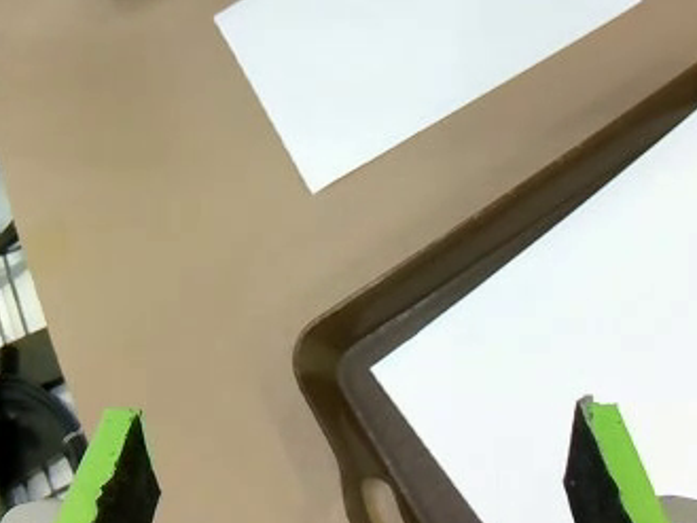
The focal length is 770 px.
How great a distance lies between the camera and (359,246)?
528 mm

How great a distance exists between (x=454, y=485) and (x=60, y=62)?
20.85 inches

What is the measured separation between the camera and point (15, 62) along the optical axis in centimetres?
70.7

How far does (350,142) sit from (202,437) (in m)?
0.24

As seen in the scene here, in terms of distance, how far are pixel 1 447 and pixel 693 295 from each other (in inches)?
24.63

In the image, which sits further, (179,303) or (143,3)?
(143,3)

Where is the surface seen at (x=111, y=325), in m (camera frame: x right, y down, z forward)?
(-0.179, 0.050, 0.561)

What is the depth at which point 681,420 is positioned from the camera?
16.54 inches

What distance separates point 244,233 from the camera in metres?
0.56

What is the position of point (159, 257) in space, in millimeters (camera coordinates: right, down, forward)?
(-143, -2, 571)

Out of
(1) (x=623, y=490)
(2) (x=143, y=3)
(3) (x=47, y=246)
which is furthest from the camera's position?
(2) (x=143, y=3)

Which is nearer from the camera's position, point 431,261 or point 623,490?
point 623,490

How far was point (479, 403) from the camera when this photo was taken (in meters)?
0.46

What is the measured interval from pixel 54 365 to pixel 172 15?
1.175 ft

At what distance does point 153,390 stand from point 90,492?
0.44 metres

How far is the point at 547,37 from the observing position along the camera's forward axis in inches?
21.68

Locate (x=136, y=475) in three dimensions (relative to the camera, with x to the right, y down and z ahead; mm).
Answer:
(-37, 38, 128)

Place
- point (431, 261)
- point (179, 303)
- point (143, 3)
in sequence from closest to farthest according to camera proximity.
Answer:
point (431, 261) → point (179, 303) → point (143, 3)

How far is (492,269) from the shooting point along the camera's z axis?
48.9cm

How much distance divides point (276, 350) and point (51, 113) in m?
0.33

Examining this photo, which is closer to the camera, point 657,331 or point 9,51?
point 657,331

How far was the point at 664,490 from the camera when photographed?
16.06 inches

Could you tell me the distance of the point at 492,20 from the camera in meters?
0.57
